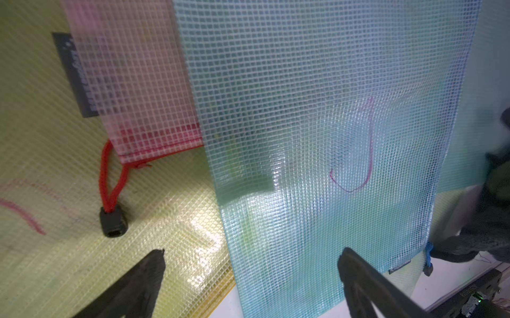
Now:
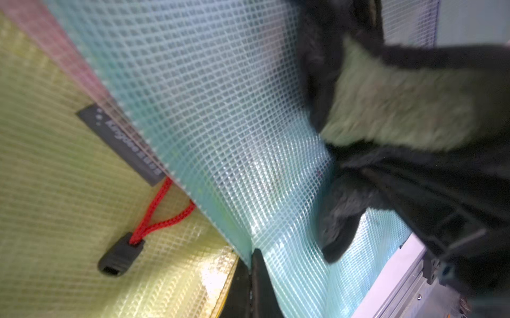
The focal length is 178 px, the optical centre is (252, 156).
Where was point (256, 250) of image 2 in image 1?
moved
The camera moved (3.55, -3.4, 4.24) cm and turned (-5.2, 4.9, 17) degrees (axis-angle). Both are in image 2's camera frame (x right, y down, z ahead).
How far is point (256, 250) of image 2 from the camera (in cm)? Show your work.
Match in image 1: it moved, so can't triangulate
Depth ≈ 9.0 cm
